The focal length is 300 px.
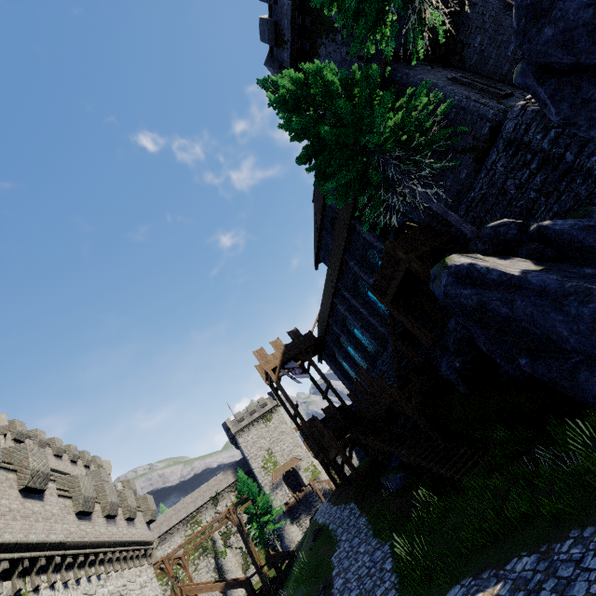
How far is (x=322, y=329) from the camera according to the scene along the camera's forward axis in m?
30.6

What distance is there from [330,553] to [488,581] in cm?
1102

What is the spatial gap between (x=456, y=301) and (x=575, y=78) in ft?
19.7

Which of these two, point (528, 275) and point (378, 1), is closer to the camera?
point (528, 275)

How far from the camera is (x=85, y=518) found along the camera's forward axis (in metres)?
15.2

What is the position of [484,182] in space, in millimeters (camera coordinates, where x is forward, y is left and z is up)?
(11547, -7235, 4456)

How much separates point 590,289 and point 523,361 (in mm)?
3048

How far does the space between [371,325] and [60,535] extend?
20416 mm

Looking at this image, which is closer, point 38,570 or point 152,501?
point 38,570

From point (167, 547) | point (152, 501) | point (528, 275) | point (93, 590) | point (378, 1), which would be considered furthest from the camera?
point (167, 547)

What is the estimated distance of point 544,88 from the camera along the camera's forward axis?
300 inches

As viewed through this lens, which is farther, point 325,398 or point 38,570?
point 325,398

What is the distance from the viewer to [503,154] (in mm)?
10500

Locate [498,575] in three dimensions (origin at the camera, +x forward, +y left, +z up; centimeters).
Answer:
(652, -439, -606)

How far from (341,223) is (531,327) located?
1541 centimetres

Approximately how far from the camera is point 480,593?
646 cm

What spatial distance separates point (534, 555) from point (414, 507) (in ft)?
25.7

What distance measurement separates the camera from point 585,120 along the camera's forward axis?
24.0 feet

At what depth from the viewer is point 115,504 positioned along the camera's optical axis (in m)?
17.9

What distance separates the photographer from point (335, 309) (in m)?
26.5

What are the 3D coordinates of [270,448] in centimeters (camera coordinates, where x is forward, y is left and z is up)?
(5431, 501, -2741)

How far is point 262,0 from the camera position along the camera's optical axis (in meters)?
20.4

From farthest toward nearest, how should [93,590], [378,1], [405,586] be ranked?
[93,590] → [378,1] → [405,586]
